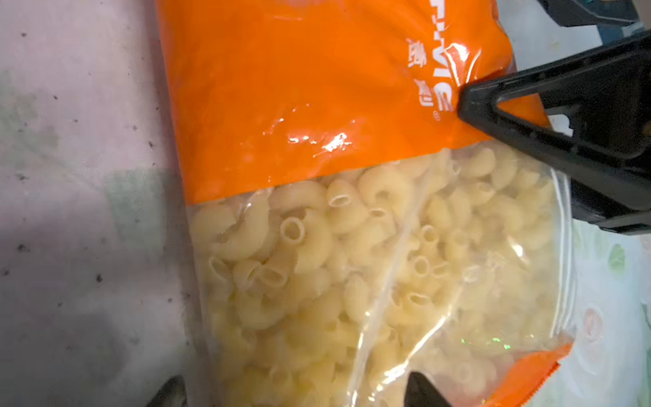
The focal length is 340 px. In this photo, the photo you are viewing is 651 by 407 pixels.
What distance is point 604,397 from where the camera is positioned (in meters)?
0.28

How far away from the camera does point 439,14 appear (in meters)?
0.15

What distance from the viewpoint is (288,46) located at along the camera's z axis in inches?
4.36

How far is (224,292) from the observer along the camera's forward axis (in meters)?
0.10

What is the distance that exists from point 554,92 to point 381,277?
0.11 m

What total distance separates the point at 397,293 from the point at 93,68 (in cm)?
13.1

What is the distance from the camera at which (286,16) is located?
0.364ft

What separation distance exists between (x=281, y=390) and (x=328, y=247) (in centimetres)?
4.1

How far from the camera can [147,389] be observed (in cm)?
11.2

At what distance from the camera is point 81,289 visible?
0.10 m

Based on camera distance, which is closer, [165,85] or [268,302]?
[268,302]

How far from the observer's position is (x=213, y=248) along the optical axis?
10.4 centimetres

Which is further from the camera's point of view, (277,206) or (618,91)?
(618,91)

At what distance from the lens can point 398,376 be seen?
0.12 m

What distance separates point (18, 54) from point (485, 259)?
0.606ft

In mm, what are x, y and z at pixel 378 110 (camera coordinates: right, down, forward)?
(19, -31, 125)

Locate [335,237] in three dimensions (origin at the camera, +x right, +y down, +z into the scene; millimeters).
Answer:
(3, 11, 114)

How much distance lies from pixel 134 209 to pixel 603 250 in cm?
36.6

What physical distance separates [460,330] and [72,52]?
172 millimetres

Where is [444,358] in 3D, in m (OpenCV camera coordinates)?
(0.042, 0.053, 0.131)

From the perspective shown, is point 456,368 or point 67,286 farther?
point 456,368
